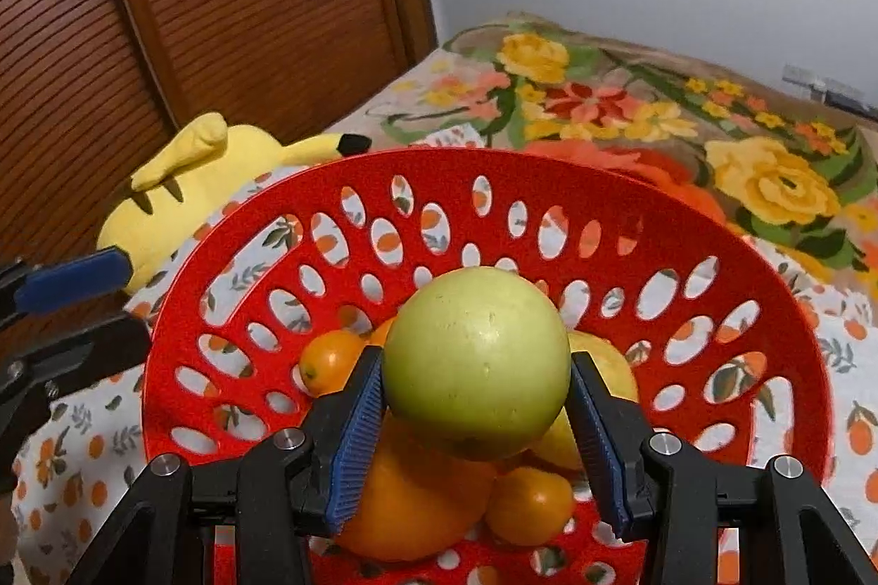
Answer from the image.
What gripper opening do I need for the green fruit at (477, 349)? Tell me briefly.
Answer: 4.8 cm
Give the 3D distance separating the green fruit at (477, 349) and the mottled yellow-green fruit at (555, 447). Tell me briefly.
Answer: About 8.4 cm apart.
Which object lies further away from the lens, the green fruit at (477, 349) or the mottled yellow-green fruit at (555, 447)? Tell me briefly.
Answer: The mottled yellow-green fruit, by depth.
